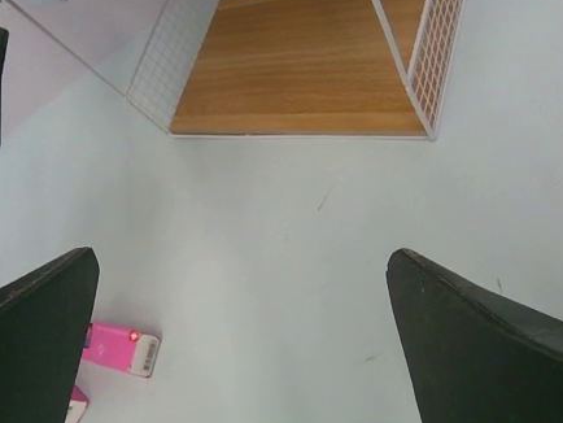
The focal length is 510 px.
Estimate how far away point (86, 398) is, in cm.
48.8
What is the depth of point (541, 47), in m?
0.40
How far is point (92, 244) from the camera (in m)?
0.58
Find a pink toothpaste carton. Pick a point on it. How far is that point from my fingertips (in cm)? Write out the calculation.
Where the fingertips would meet: at (240, 259), depth ≈ 14.9 cm
Pink toothpaste carton: at (122, 348), depth ≈ 45.2 cm
Forward = object depth - fingertip depth = 45.2 - 14.9 = 30.3 cm
Right of the fingertips ≈ -10.8 cm
Down from the fingertips ≈ 11.4 cm
Total distance = sqrt(forward^2 + right^2 + down^2) = sqrt(30.3^2 + (-10.8)^2 + 11.4^2) = 34.1 cm
